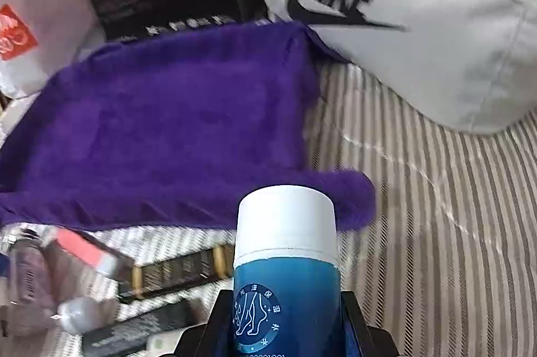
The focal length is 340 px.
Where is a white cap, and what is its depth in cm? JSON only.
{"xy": [281, 221], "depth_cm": 10.3}
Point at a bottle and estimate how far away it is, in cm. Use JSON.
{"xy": [287, 330], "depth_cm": 8.9}
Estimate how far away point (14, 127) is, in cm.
28.4
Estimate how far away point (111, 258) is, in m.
0.196
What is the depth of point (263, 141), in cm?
23.9
